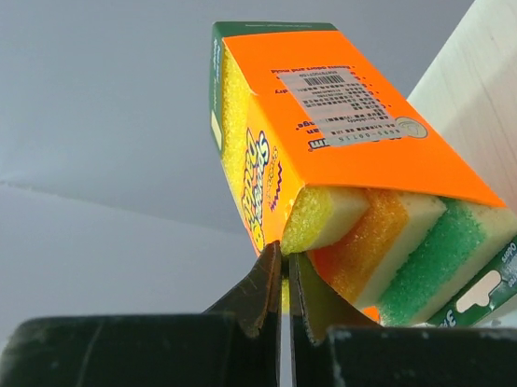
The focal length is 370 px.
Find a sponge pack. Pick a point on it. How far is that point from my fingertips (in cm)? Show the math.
Where the fingertips would meet: pixel (285, 255), depth ≈ 14.9 cm
Sponge pack: pixel (342, 176), depth ≈ 11.8 cm
Ahead = object depth − fingertip depth = 11.8 − 14.9 = -3.1 cm
Right of the fingertips ≈ 1.9 cm
Down from the fingertips ≈ -2.9 cm
Straight-line distance = √(ahead² + right² + down²) = √((-3.1)² + 1.9² + (-2.9)²) = 4.7 cm
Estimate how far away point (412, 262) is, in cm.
13.4
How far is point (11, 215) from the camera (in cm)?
69.3
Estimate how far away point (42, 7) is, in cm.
43.8
